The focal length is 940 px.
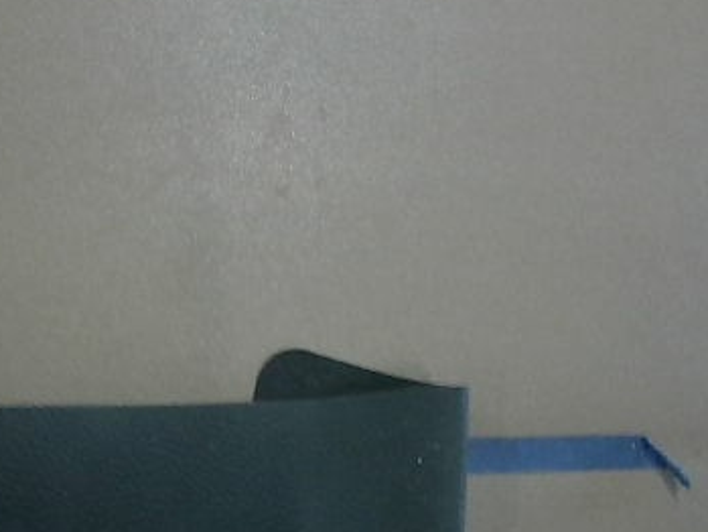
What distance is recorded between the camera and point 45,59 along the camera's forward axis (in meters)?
0.272

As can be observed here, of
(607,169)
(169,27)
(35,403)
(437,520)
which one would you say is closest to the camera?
(35,403)

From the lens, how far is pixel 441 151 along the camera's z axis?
12.02 inches

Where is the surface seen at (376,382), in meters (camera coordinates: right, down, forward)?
(0.007, 0.034, 0.276)

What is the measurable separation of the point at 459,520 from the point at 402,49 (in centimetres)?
14.9

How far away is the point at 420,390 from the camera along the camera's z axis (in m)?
0.277

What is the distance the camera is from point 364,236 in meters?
0.289

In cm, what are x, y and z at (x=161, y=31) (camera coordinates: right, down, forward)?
(-5.8, -7.0, 28.5)

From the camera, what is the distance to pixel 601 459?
0.968 feet

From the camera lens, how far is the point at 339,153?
0.294 metres

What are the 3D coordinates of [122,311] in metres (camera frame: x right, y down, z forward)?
(-0.064, 0.013, 0.260)

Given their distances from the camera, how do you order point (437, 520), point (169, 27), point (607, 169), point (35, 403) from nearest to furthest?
1. point (35, 403)
2. point (437, 520)
3. point (169, 27)
4. point (607, 169)

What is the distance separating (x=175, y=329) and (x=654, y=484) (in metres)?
0.157

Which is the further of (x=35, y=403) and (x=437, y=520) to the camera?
(x=437, y=520)

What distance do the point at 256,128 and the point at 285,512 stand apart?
11.4 cm

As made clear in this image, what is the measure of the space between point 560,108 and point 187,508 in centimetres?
18.0

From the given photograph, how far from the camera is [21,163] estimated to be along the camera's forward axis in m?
0.261

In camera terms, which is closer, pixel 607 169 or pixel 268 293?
pixel 268 293

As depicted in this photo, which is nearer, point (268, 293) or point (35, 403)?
point (35, 403)

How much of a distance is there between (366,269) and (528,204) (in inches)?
2.41

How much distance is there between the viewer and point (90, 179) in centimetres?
26.7

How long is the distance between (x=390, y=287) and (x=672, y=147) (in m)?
0.118

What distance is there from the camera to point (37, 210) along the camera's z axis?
0.260 metres
